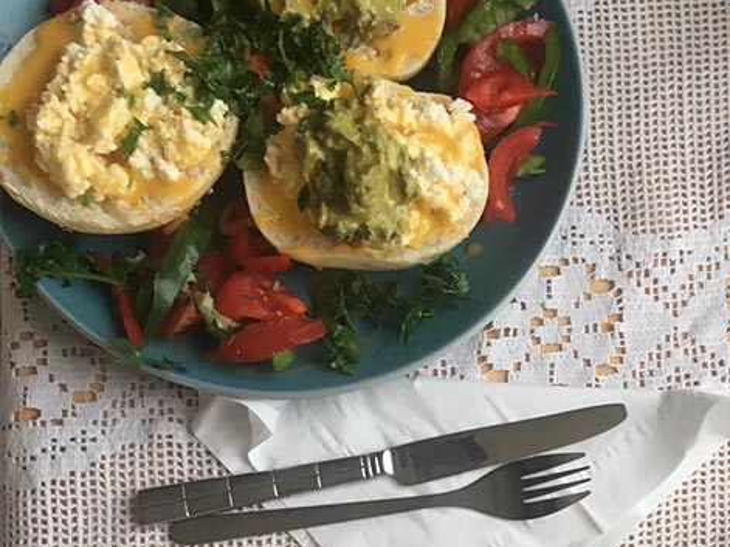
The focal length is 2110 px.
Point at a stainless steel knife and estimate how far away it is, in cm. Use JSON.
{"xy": [378, 462], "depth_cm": 88.1}
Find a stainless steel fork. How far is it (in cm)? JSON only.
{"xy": [482, 496], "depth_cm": 88.5}
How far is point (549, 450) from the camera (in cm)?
88.8
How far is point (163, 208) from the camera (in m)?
0.840
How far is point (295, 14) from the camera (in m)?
0.840
